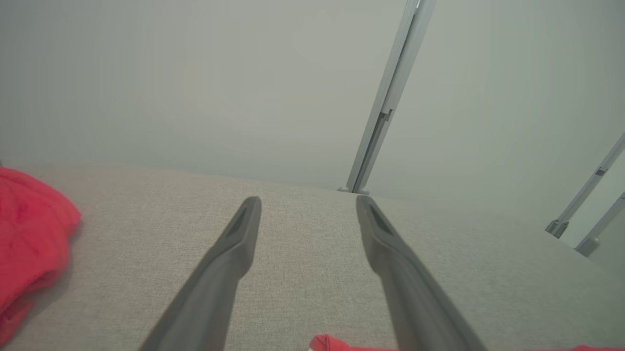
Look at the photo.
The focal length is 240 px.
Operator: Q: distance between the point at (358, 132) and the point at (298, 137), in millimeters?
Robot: Roughly 171 mm
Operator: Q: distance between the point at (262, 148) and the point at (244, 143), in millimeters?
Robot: Roughly 49 mm
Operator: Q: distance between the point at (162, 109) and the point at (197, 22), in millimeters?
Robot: Roughly 215 mm
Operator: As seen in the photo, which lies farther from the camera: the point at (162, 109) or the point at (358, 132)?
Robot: The point at (358, 132)
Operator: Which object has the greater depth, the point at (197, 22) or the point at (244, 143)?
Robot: The point at (244, 143)
